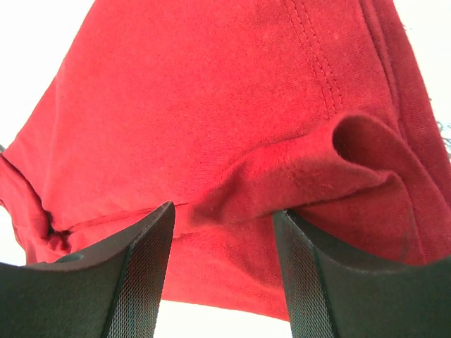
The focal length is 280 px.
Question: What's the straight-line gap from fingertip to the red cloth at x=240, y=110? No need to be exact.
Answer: 0.05 m

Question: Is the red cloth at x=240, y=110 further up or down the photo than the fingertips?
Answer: up

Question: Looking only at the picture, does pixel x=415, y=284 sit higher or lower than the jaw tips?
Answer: lower

